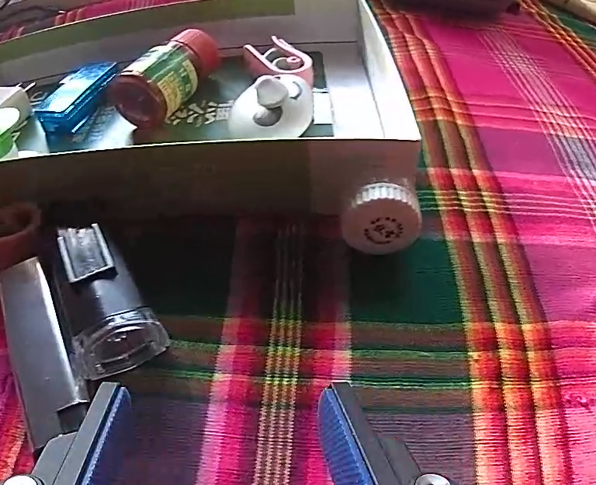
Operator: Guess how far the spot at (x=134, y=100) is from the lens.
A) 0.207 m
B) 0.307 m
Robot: A
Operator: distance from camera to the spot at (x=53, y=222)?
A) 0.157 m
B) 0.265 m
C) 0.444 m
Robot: A
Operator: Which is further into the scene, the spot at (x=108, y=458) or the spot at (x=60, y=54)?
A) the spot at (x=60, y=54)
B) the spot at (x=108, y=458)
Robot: A
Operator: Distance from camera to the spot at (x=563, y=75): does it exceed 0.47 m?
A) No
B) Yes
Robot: A
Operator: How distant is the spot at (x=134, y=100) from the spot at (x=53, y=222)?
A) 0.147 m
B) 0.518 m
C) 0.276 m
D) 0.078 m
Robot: D
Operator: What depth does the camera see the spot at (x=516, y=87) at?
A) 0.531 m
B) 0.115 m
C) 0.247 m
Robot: C
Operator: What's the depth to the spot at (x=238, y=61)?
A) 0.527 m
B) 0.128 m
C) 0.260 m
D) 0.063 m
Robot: C
